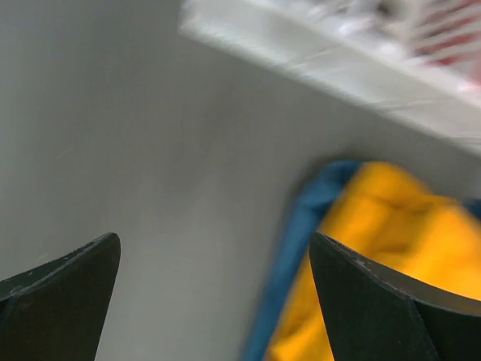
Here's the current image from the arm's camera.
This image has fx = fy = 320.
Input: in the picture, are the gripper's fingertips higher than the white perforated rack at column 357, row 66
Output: no
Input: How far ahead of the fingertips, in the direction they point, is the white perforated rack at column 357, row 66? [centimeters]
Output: 11.6 cm
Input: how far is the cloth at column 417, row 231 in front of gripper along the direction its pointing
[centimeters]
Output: 3.2 cm
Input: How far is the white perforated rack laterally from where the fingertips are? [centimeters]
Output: 9.3 cm right
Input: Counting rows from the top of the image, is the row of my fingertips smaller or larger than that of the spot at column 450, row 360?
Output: smaller
